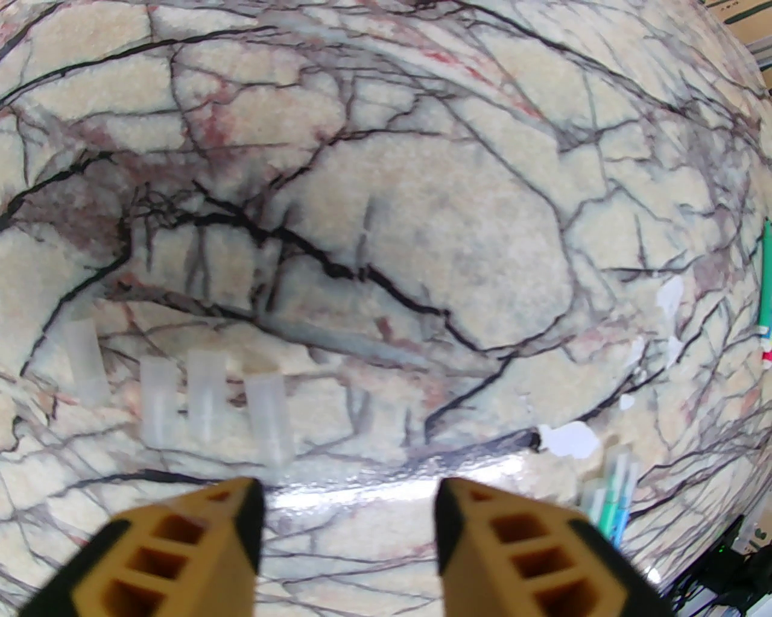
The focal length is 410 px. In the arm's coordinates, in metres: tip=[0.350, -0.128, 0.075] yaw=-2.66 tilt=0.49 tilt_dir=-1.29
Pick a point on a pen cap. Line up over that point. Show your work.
Pen cap: at (81, 343)
Spot straight below the gripper: (312, 410)
Gap right in the picture ≈ -0.099 m
Gap up in the picture ≈ 0.025 m
Picture right, in the arm's axes = (cos(yaw), sin(yaw)) = (cos(-2.66), sin(-2.66)) = (-0.886, -0.463)
Picture up, in the arm's axes = (-sin(yaw), cos(yaw)) = (0.463, -0.886)
Move = gap right × picture right + gap up × picture up = -0.099 × (-0.886, -0.463) + 0.025 × (0.463, -0.886) = (0.099, 0.024) m
Target = tip + move = (0.350, -0.128) + (0.099, 0.024) = (0.449, -0.104) m
Distance to move = √(0.099² + 0.024²) = 0.102 m
Lined up before moving (within 0.02 m)? 0.102 ≥ 0.02, so no
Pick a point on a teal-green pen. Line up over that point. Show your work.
Teal-green pen: at (617, 457)
Spot straight below the gripper: (312, 410)
Gap right in the picture ≈ 0.171 m
Gap up in the picture ≈ -0.046 m
Picture right, in the arm's axes = (cos(yaw), sin(yaw)) = (cos(-2.66), sin(-2.66)) = (-0.886, -0.463)
Picture up, in the arm's axes = (-sin(yaw), cos(yaw)) = (0.463, -0.886)
Move = gap right × picture right + gap up × picture up = 0.171 × (-0.886, -0.463) + (-0.046) × (0.463, -0.886) = (-0.173, -0.038) m
Target = tip + move = (0.350, -0.128) + (-0.173, -0.038) = (0.177, -0.166) m
Distance to move = √((-0.173)² + (-0.038)²) = 0.177 m
Lined up before moving (within 0.02 m)? 0.177 ≥ 0.02, so no
